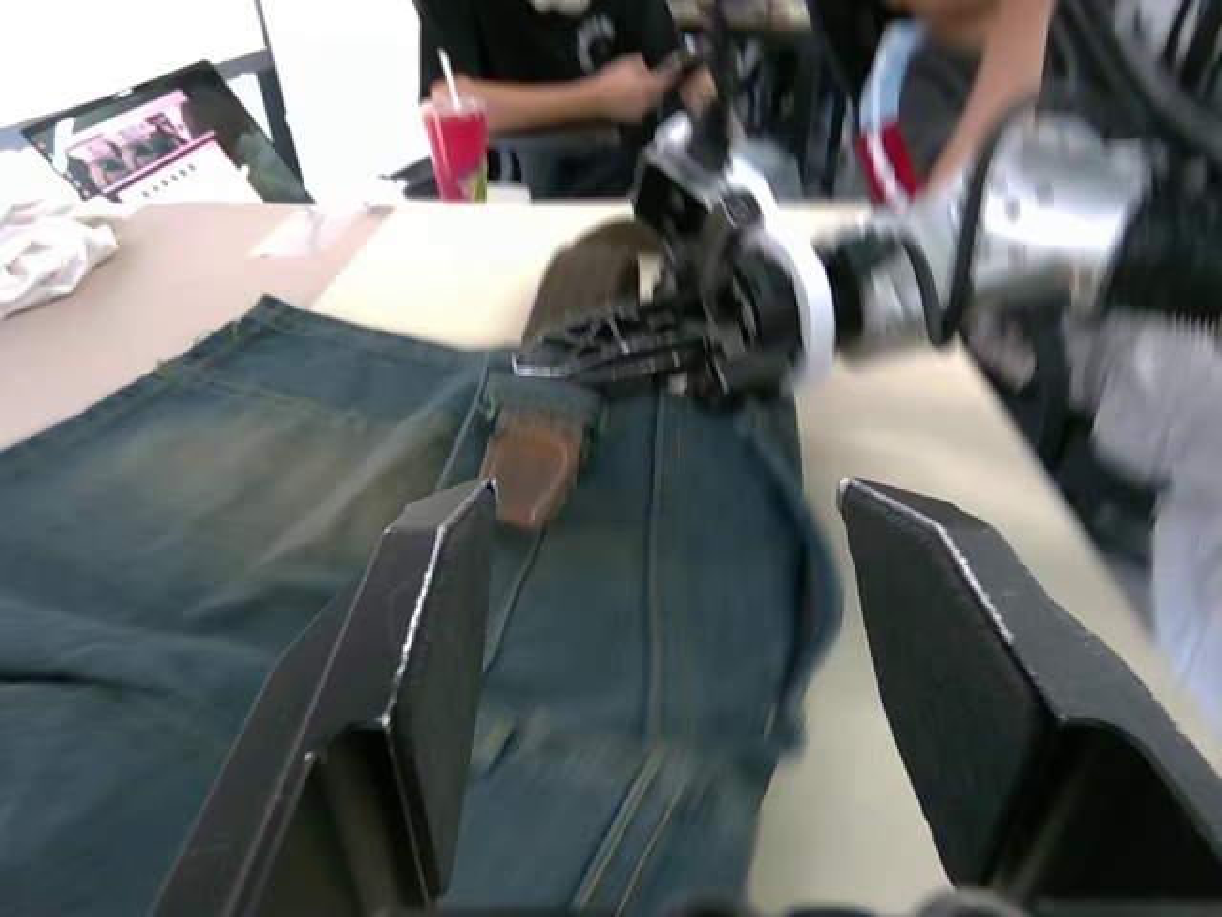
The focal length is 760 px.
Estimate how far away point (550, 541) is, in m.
0.29
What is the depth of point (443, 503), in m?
0.09
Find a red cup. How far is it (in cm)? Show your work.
Pixel: (461, 182)
Endpoints: (432, 154), (487, 148)
Size in pixels = sqrt((487 - 432)^2 + (154 - 148)^2) = 55 px
True size ≈ 7.4 cm
Depth = focal length * true size / size in pixels = 760 * 7.4 / 55 = 102.3 cm
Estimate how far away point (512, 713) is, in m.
0.23
